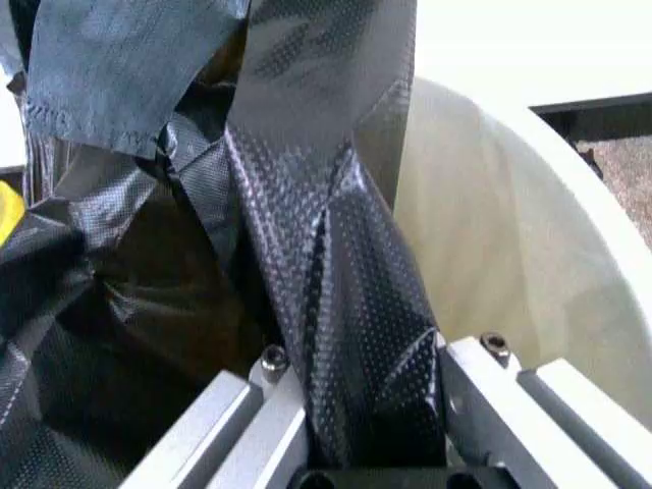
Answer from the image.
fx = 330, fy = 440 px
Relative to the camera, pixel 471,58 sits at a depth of 37.8 cm.
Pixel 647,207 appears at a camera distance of 40.3 cm.
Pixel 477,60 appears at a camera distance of 38.0 cm.
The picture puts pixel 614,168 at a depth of 43.0 cm.
